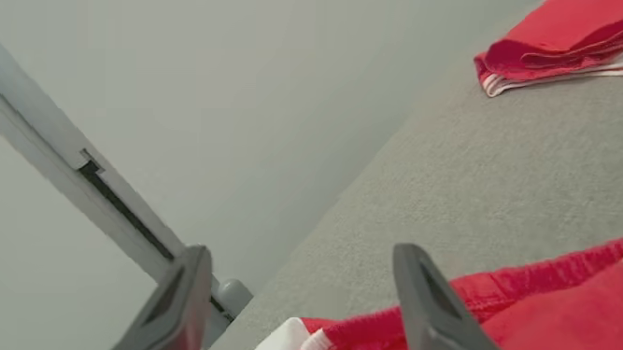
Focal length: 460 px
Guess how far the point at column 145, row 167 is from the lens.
Seen from the camera, the point at column 145, row 167 lies at a depth of 594 mm.
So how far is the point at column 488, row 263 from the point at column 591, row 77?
The point at column 488, row 263 and the point at column 591, row 77 are 193 mm apart.
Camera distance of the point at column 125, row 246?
From the viewpoint of this photo, the point at column 125, row 246 is 595 mm away.
